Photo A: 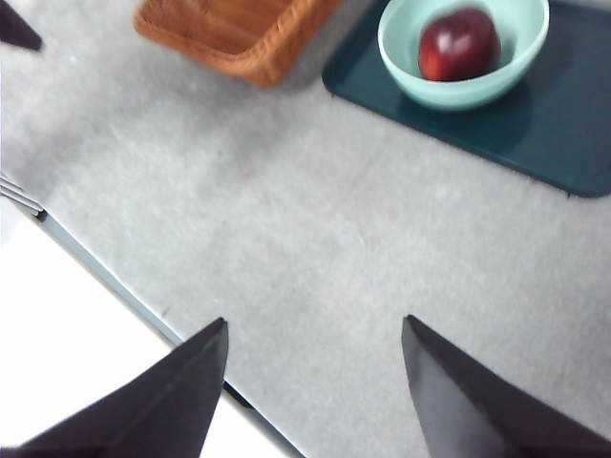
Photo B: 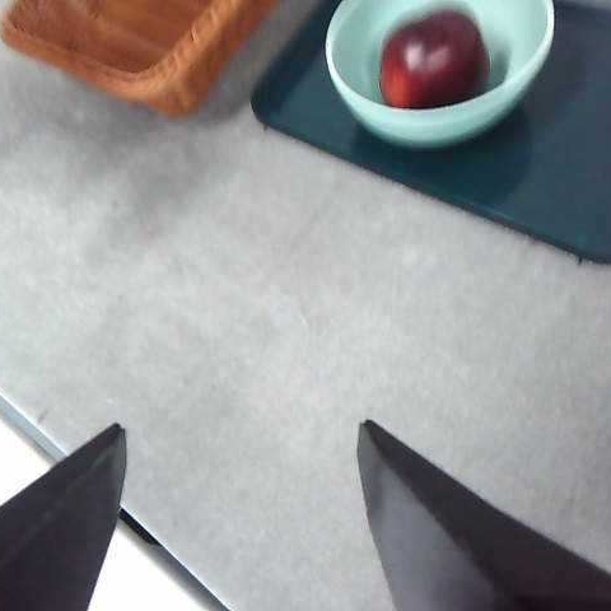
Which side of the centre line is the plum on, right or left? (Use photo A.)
right
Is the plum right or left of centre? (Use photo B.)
right
